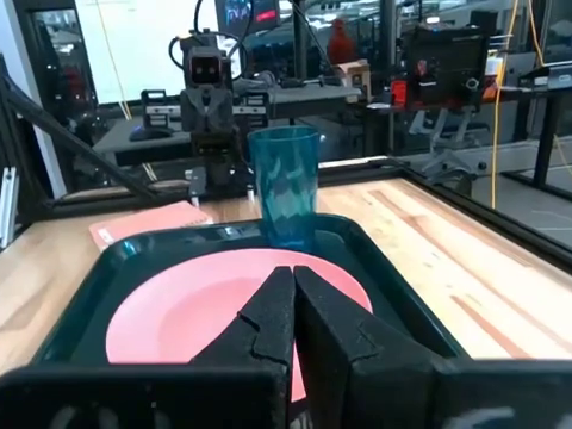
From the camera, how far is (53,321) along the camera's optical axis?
1.334 feet

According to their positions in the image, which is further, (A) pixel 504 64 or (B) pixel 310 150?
(A) pixel 504 64

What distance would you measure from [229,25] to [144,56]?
1.42 meters

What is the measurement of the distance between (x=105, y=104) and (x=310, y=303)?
3.09m

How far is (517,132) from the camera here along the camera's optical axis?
12.329 ft

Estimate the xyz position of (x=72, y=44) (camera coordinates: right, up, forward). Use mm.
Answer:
(-1836, 1457, 3160)

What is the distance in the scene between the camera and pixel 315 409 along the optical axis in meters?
0.08

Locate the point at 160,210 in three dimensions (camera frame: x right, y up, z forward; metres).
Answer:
(-0.233, 0.008, 0.699)

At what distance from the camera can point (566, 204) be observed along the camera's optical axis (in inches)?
112.49

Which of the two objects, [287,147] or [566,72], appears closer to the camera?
[287,147]

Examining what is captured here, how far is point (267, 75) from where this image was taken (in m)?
1.45

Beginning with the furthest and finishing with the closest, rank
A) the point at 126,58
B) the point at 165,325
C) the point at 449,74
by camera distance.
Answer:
the point at 126,58, the point at 449,74, the point at 165,325

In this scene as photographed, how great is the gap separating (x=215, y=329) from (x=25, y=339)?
0.663 ft

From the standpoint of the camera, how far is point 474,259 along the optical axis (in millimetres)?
486

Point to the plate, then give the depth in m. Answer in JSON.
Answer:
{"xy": [182, 312], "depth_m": 0.400}

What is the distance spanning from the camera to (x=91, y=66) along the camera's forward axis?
8.635 ft

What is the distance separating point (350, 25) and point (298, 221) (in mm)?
3178

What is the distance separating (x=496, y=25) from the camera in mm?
2244
